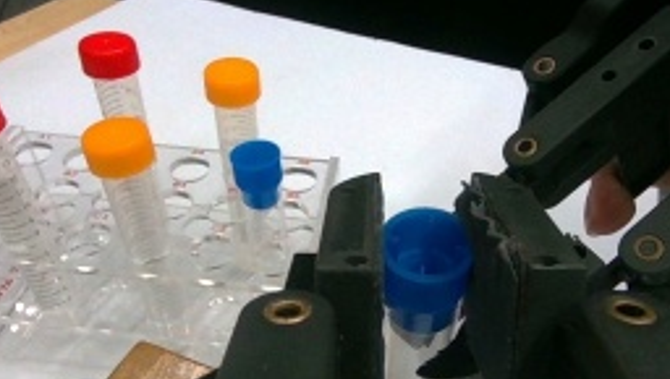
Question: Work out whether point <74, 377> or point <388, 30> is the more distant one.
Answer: point <388, 30>

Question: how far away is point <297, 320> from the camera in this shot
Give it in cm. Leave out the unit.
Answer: 6.5

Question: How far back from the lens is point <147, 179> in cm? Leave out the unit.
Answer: 19.3

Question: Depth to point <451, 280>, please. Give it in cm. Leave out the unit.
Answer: 9.1

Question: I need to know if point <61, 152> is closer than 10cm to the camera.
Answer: No

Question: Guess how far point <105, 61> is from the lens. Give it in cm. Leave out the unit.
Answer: 21.9

